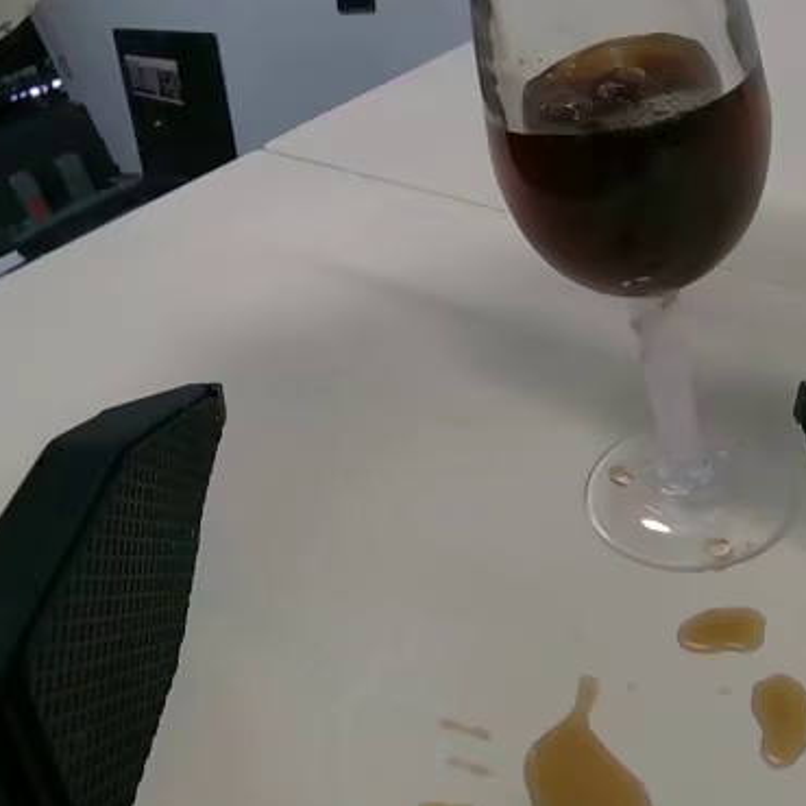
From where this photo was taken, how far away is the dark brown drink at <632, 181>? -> roughly 0.19 metres
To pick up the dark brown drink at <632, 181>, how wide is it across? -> roughly 0.06 metres
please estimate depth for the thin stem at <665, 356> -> roughly 0.24 metres
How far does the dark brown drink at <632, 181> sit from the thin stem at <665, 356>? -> roughly 0.06 metres
